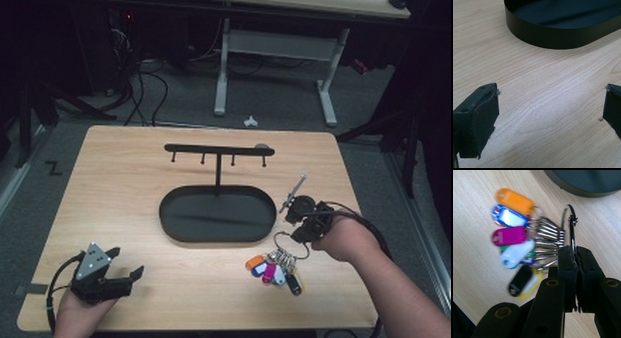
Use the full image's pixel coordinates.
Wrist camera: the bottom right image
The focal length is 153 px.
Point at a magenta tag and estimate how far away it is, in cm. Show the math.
Pixel: (508, 235)
Edges: (491, 238), (527, 234)
Span in the image = √((527 − 491)² + (238 − 234)²) = 36 px
Real span ≈ 4.6 cm
Depth = focal length × real span ÷ span in the image = 153 × 4.6 ÷ 36 = 19.5 cm
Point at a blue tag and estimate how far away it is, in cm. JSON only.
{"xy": [508, 215], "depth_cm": 18.9}
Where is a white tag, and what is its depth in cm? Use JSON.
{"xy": [516, 254], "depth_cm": 18.9}
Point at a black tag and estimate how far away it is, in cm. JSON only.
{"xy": [520, 283], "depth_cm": 20.4}
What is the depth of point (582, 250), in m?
0.109
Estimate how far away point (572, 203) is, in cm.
19.7
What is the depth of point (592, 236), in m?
0.207
